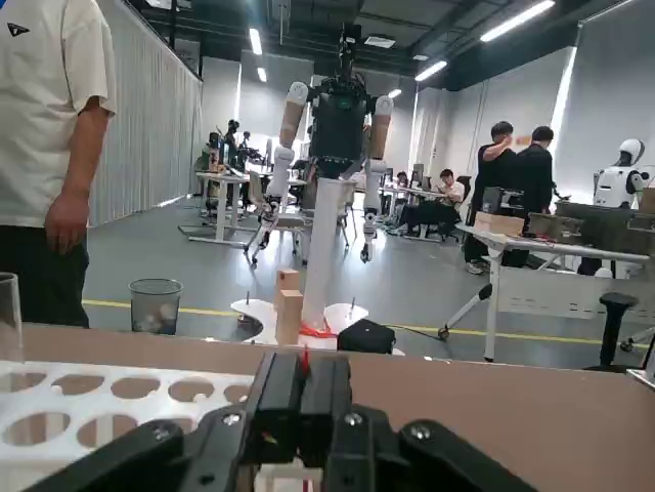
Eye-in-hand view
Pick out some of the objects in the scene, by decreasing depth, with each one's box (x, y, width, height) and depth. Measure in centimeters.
- white desk: [188, 172, 68, 75]; 414.9 cm
- humanoid robot: [594, 139, 59, 69]; 345.2 cm
- cardboard box: [474, 212, 50, 25]; 227.0 cm
- wooden block: [273, 269, 27, 41]; 220.1 cm
- white desk: [457, 224, 198, 138]; 217.4 cm
- clear plastic cup: [129, 279, 54, 56]; 197.1 cm
- black bag: [338, 319, 58, 35]; 186.0 cm
- wooden block: [276, 290, 27, 54]; 185.0 cm
- humanoid robot: [258, 25, 135, 237]; 181.5 cm
- clear plastic cup: [0, 273, 24, 89]; 18.5 cm

